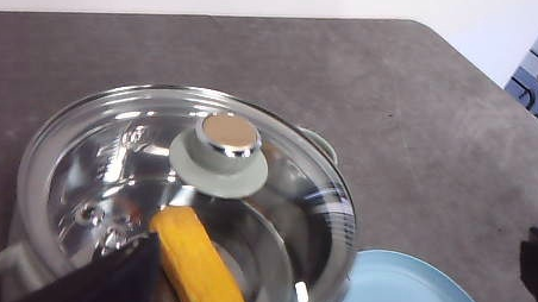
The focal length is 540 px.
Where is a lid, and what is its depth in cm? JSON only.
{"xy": [129, 152], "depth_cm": 43.6}
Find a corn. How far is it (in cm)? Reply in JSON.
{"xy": [187, 239], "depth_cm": 39.4}
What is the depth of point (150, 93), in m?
0.468
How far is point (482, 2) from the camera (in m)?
1.357
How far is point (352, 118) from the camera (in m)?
0.812
